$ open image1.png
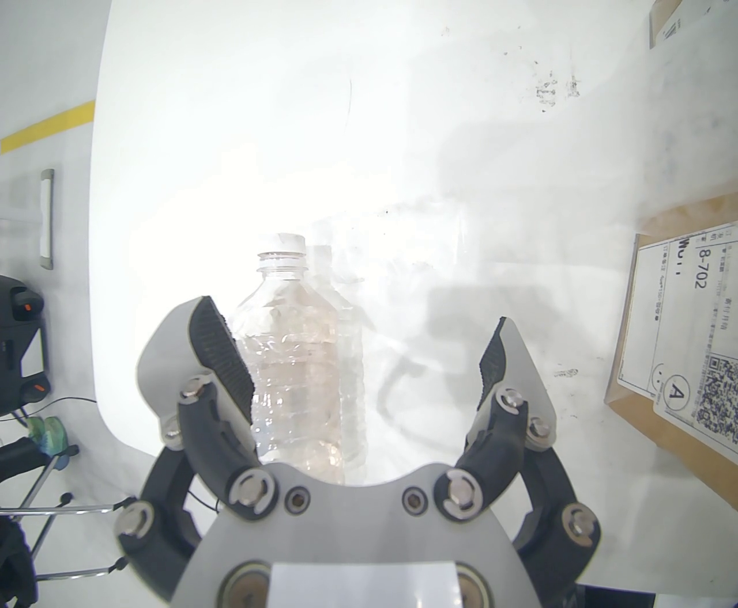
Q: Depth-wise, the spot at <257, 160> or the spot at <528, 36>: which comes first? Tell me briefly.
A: It's the spot at <528, 36>.
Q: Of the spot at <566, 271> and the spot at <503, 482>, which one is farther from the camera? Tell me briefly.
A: The more distant is the spot at <566, 271>.
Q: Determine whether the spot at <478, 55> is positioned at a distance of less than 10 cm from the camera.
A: no
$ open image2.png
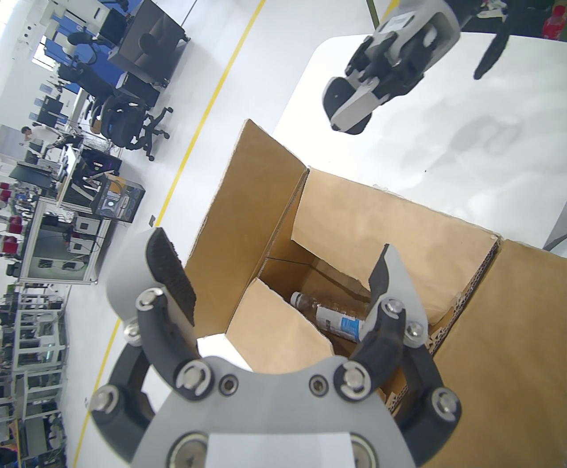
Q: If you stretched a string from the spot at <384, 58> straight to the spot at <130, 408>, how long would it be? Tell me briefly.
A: Roughly 27.0 cm.
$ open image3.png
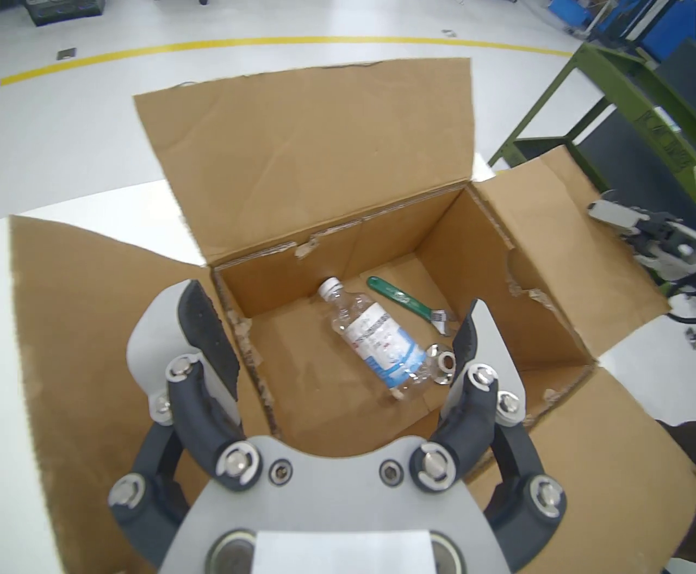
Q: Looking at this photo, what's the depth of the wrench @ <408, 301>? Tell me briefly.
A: About 40.1 cm.
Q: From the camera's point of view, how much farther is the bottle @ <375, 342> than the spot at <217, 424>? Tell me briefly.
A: Something like 23.2 cm.
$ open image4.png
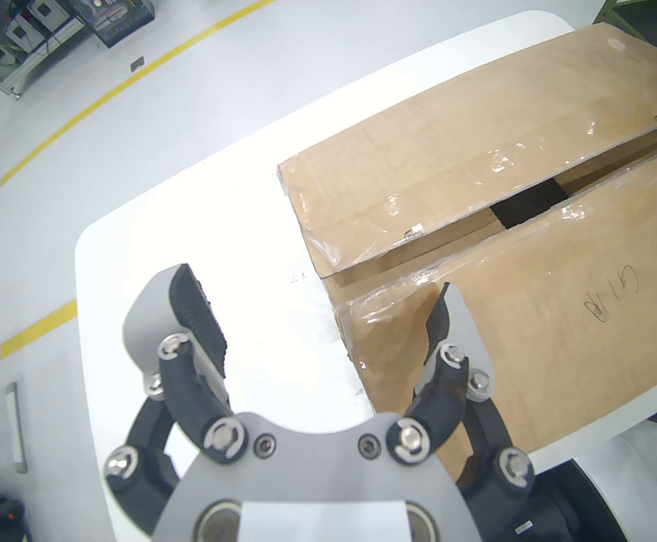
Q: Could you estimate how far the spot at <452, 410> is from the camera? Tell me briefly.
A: 7.0 cm, roughly.
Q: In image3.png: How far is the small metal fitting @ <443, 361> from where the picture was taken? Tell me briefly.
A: Depth: 35.9 cm.
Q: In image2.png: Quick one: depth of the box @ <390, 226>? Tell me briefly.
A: Approximately 24.9 cm.
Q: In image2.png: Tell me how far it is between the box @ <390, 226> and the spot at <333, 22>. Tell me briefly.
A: About 185.1 cm, straight-line.
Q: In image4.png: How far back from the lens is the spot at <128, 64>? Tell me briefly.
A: I'd say 161.3 cm.
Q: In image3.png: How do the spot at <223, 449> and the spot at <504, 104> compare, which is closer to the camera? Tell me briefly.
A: The spot at <223, 449> is in front.
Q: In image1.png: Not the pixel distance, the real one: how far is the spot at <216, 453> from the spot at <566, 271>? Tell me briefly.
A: approx 19.0 cm
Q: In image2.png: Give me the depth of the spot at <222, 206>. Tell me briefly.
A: Roughly 25.9 cm from the viewpoint.
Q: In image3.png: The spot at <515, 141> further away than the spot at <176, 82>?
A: no
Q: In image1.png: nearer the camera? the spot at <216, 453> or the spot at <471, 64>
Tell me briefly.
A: The closer one is the spot at <216, 453>.
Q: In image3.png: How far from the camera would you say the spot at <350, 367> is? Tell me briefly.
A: It's about 35.8 cm away.
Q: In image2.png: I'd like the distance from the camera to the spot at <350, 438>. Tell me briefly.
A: I'd say 5.0 cm.
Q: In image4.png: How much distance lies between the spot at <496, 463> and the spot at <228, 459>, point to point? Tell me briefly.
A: roughly 7.4 cm
